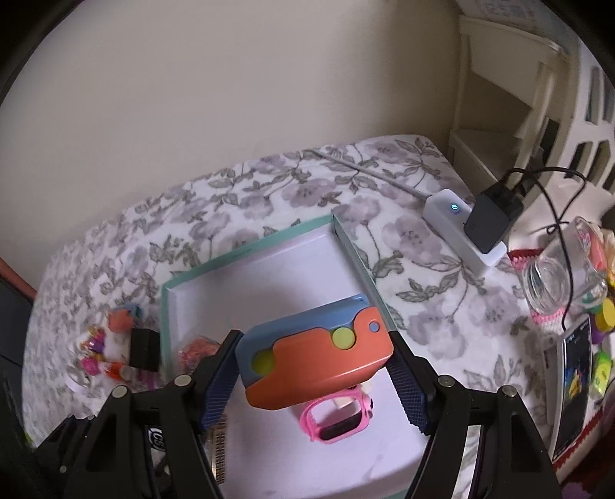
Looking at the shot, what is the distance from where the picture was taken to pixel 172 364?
0.213 metres

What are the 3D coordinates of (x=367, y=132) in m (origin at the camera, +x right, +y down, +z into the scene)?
(0.109, -0.272, 0.399)

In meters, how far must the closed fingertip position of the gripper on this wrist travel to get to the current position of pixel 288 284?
0.136

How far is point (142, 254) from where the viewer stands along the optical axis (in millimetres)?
336

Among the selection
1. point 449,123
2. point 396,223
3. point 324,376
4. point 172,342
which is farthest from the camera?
point 449,123

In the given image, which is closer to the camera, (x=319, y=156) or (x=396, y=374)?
(x=396, y=374)

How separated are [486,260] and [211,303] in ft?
1.053

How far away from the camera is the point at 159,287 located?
0.961 ft

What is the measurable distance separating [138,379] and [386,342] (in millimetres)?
293

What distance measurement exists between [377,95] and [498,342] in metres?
0.435

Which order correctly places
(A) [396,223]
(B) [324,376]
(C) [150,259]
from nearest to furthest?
(B) [324,376]
(A) [396,223]
(C) [150,259]

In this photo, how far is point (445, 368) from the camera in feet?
0.620

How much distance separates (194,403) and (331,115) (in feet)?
1.502

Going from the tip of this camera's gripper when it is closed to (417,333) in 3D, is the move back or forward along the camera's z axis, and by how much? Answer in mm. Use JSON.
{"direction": "forward", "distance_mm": 84}

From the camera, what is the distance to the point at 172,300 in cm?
26.5

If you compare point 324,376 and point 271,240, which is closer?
point 324,376

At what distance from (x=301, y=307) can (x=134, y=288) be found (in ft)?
0.919

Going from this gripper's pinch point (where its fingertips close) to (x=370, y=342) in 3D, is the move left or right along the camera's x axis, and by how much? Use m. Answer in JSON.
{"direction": "right", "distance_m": 0.025}

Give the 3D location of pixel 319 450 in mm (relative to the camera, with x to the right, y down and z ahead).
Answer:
(7, 163, 169)

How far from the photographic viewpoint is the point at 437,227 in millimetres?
261

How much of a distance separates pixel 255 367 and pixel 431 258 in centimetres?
23.3

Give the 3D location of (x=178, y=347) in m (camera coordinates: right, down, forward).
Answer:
(-0.157, 0.091, 0.237)

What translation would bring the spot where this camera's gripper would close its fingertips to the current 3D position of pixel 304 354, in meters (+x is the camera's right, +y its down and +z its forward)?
(-0.004, -0.001, -0.033)

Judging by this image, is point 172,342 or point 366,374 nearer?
point 366,374

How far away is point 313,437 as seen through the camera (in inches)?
6.40

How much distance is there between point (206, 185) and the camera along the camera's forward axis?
0.392 m

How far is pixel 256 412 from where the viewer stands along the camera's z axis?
0.640 ft
